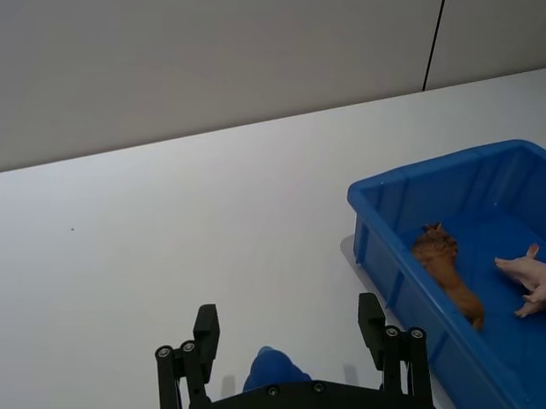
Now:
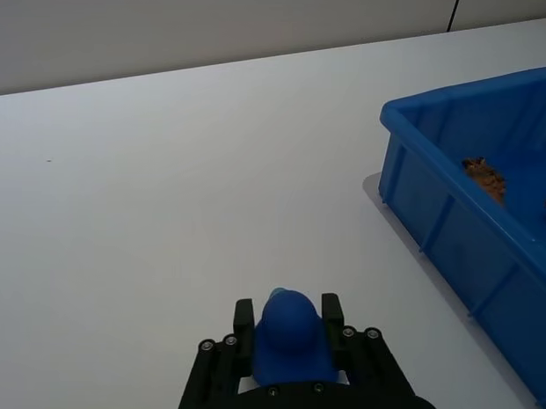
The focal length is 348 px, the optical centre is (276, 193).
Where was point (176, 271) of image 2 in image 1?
[180, 329]
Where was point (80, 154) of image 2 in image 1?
[98, 221]
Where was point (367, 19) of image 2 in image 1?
[349, 84]
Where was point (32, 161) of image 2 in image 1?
[57, 229]
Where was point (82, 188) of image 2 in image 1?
[100, 254]
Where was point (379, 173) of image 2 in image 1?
[353, 236]
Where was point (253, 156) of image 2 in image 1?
[246, 220]
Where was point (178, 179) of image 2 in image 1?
[181, 244]
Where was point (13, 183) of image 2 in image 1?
[42, 250]
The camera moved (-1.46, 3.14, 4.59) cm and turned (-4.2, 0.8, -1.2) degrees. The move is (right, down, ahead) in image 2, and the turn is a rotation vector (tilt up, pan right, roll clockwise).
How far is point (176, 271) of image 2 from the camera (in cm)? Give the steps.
Match in image 1: (180, 329)
Lens distortion: small
With the camera's turn undone = (180, 329) rotated by (4.2, -0.8, 1.2) degrees = (175, 299)
Parallax in y = 299 − 271 = 28 px
Pixels from centre = 299 − 193 = 106 px
Depth = (focal length × move down − pixels from centre × move ahead) ÷ parallax = (348 × 3.14 − 106 × 4.59) ÷ 28 = (1092.72 − 486.54) ÷ 28 = 606.18 ÷ 28 = 21.6 cm
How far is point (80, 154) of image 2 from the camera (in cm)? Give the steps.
Match in image 1: (98, 221)
Lens distortion: small
With the camera's turn undone = (98, 221) rotated by (4.2, -0.8, 1.2) degrees = (92, 192)
Parallax in y = 192 − 154 = 38 px
Pixels from centre = 192 − 193 = -1 px
Depth = (focal length × move down − pixels from centre × move ahead) ÷ parallax = (348 × 3.14 − (-1) × 4.59) ÷ 38 = (1092.72 − (-4.59)) ÷ 38 = 1097.31 ÷ 38 = 28.9 cm
